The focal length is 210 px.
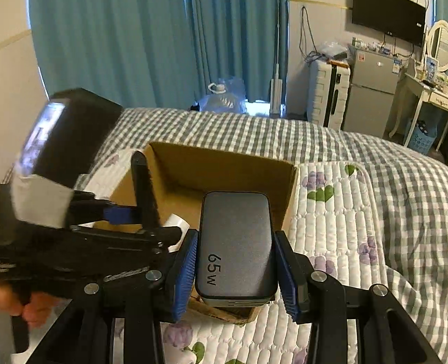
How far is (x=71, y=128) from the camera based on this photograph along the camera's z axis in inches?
2.97

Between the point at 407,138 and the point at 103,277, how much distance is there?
202.9cm

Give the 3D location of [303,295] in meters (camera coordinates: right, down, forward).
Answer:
(0.027, 0.039, 0.063)

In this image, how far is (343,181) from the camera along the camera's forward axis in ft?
0.99

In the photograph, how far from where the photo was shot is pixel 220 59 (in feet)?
6.17

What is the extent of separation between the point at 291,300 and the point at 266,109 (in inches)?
86.82

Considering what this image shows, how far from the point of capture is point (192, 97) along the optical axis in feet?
6.58

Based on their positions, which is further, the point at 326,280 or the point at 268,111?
the point at 268,111

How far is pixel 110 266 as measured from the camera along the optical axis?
3.78 inches

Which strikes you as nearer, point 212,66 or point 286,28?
point 286,28

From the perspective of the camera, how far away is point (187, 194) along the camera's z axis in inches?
14.43

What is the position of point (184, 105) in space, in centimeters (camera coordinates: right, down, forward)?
(-37.5, -71.1, 189.2)

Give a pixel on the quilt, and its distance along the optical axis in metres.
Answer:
[336,224], 0.262 metres

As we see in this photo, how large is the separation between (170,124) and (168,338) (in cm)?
46.1

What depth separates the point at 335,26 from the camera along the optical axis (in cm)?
125.9

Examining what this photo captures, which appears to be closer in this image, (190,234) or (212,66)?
(190,234)

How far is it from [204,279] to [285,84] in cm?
210.9

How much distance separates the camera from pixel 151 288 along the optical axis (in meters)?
0.07
